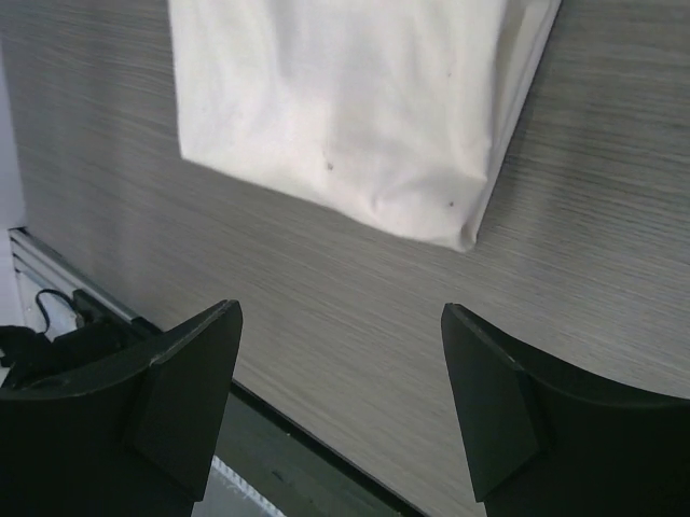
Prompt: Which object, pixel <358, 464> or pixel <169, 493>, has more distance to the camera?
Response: Pixel <358, 464> is more distant.

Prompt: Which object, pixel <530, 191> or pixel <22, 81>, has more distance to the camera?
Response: Pixel <22, 81> is more distant.

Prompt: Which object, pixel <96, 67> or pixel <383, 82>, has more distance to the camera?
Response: Pixel <96, 67> is more distant.

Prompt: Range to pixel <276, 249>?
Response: Looks like 0.350m.

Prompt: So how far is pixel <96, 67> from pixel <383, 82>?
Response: Somewhere around 0.350m.

